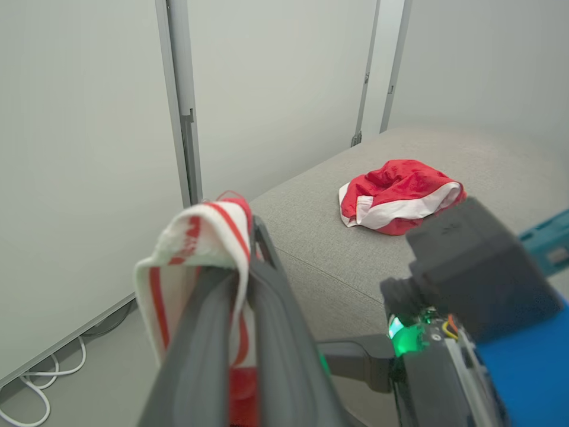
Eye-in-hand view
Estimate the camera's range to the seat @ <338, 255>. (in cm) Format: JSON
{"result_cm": 45.6}

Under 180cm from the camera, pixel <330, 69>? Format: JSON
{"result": true}

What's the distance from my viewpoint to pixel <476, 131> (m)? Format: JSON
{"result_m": 1.065}

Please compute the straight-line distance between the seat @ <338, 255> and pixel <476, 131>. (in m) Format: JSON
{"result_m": 0.914}

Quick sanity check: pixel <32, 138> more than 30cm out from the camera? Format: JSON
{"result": true}

